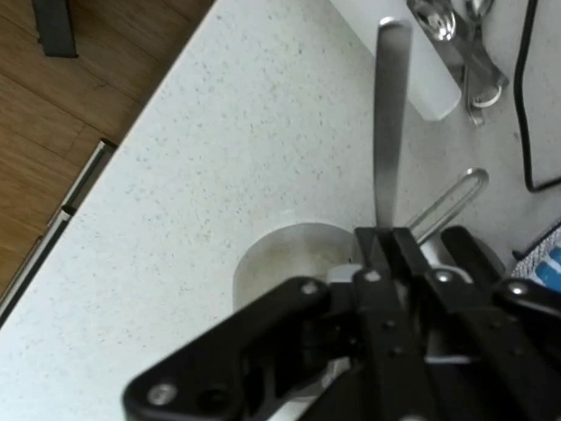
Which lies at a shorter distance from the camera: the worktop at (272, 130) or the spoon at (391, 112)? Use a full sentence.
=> Comparing the worktop at (272, 130) with the spoon at (391, 112), the nearer to the camera is the spoon.
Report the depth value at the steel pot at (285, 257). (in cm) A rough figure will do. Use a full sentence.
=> Seen from the camera, the steel pot at (285, 257) lies at a depth of 43 cm.
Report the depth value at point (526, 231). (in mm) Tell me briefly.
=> The camera sees point (526, 231) at a depth of 515 mm.
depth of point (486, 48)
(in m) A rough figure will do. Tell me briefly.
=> Point (486, 48) is at a depth of 0.40 m.
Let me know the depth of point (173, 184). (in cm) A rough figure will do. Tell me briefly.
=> The camera is separated from point (173, 184) by 43 cm.
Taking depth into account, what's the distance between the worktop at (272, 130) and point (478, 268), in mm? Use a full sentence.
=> Between the worktop at (272, 130) and point (478, 268), the distance is 221 mm.
